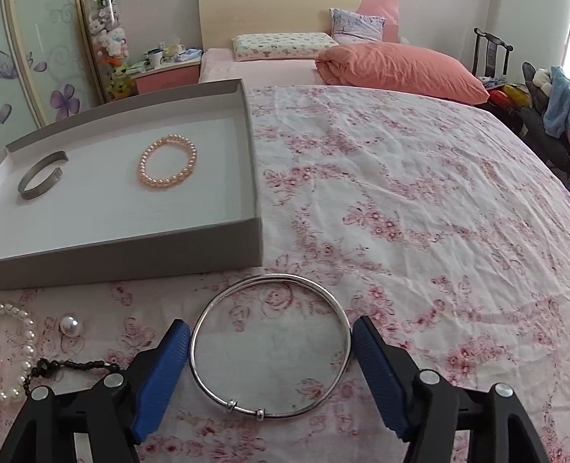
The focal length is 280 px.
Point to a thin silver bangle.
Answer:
(270,346)

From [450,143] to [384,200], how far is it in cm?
14.5

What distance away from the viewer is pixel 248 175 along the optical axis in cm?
18.4

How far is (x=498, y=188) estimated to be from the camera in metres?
0.202

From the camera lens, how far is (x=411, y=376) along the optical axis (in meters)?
0.073

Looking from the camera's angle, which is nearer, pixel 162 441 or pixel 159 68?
pixel 162 441

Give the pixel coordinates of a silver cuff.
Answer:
[42, 179]

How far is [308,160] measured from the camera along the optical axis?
0.673ft

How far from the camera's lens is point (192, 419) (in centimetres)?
8.9

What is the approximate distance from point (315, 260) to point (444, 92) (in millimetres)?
1144

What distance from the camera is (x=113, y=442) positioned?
0.042 metres

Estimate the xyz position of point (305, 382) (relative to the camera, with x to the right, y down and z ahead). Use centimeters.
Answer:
(0.9, 6.1, 10.3)

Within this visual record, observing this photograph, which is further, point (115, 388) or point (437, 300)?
point (437, 300)

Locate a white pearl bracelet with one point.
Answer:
[2, 356]

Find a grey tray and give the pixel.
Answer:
(100,255)

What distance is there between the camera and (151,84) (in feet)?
4.926

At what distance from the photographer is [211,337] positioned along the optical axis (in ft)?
0.377

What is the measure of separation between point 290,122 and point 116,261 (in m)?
0.196

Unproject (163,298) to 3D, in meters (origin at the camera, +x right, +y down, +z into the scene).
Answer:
(-0.060, 0.032, 0.126)

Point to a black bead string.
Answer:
[74,367]

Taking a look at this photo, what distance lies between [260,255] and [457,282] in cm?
11.1

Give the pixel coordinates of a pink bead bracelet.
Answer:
(167, 162)

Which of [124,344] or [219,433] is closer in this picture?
[219,433]
